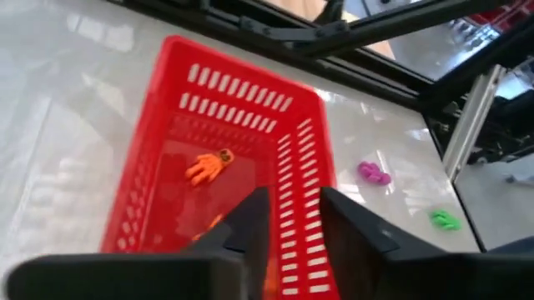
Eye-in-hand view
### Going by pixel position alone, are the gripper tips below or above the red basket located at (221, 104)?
Below.

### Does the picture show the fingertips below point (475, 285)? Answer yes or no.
No.

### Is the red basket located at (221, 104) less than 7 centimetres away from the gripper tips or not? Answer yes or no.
No.

